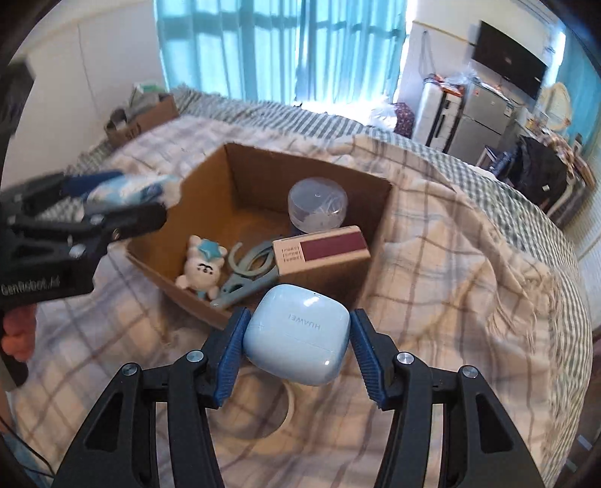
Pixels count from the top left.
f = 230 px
(1) Distance of the pale blue earbud case @ x=297, y=335 from camera < 6 cm?
Solution: nope
(2) Camera distance of pixel x=231, y=215? Tell me briefly.
Solution: Estimated at 34.0 cm.
(3) What's the depth to the small plush toy @ x=201, y=267? Tell me briefly.
Solution: Depth: 24.8 cm.
(4) Taking pixel x=147, y=374 as the closer one, how much farther is the maroon-and-tan carton @ x=319, y=252? Tell me briefly.
Solution: The maroon-and-tan carton @ x=319, y=252 sits 12.0 cm further back.
(5) Need depth of pixel x=365, y=191 from the camera. Tell me briefly.
Solution: Approximately 24.3 cm.
(6) Say the depth of pixel x=462, y=325. Tell me briefly.
Solution: It's 22.6 cm away.
(7) How much distance separates the camera from pixel x=440, y=318? Tell me briefly.
Solution: Roughly 21.6 cm from the viewpoint.
